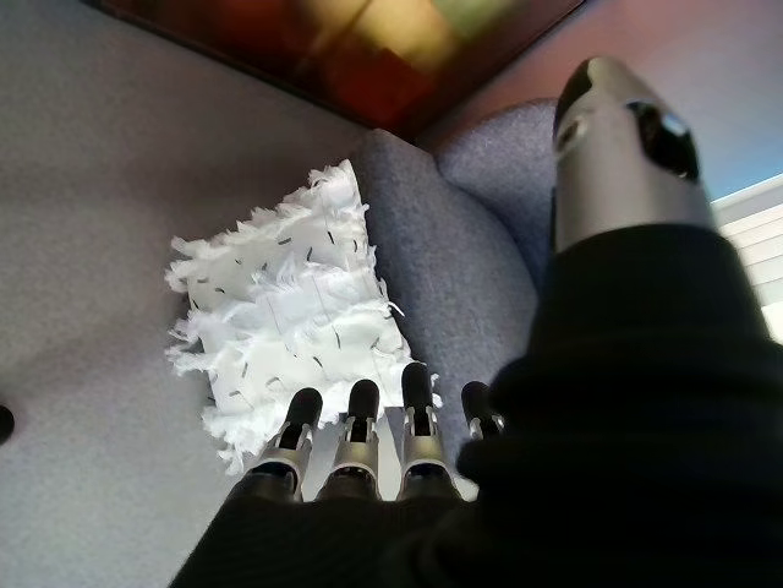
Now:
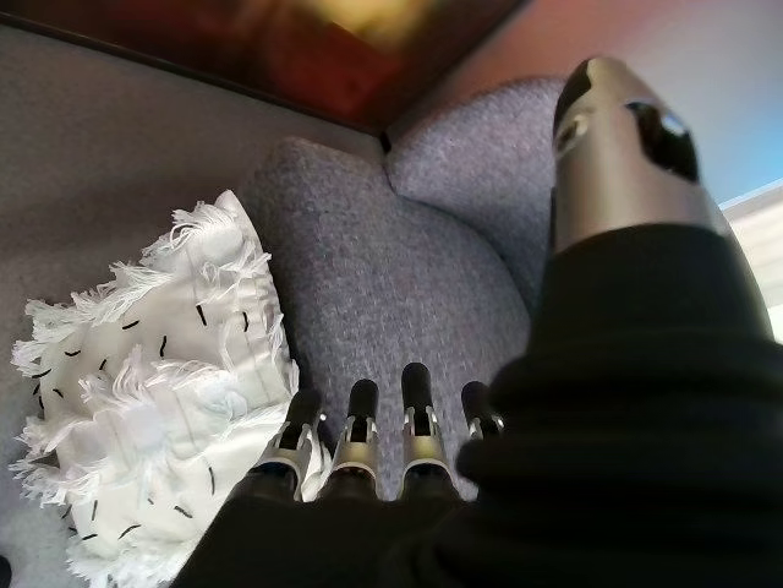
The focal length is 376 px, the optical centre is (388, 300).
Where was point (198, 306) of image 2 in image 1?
[328, 232]
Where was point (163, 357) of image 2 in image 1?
[309, 260]
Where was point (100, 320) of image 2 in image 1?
[265, 237]
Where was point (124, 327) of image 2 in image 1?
[279, 242]
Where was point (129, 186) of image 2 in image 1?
[232, 164]
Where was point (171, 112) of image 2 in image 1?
[258, 110]
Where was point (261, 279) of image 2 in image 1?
[362, 222]
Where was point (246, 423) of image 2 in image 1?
[359, 307]
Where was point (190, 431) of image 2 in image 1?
[324, 309]
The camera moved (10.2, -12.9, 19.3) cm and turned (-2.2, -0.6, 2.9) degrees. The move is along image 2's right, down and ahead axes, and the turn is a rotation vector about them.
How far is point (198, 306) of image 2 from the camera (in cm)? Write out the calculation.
Same point in image 1: (328, 232)
Lens distortion: small
With the camera's turn undone = (328, 232) rotated by (2.2, 0.6, -2.9) degrees = (328, 220)
Disparity in x = 328 - 198 = 130 px
Pixels from centre = 328 - 388 = -60 px
Depth = (focal length * move right - pixels from centre * move ahead) / disparity = (376 * 10.2 - (-60) * 19.3) / 130 = (3835.2 - (-1158)) / 130 = 4993.2 / 130 = 38.4 cm
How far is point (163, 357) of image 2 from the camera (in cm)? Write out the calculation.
Same point in image 1: (309, 260)
Lens distortion: small
With the camera's turn undone = (309, 260) rotated by (2.2, 0.6, -2.9) degrees = (310, 249)
Disparity in x = 310 - 163 = 147 px
Pixels from centre = 310 - 388 = -78 px
Depth = (focal length * move right - pixels from centre * move ahead) / disparity = (376 * 10.2 - (-78) * 19.3) / 147 = (3835.2 - (-1505.4)) / 147 = 5340.6 / 147 = 36.3 cm
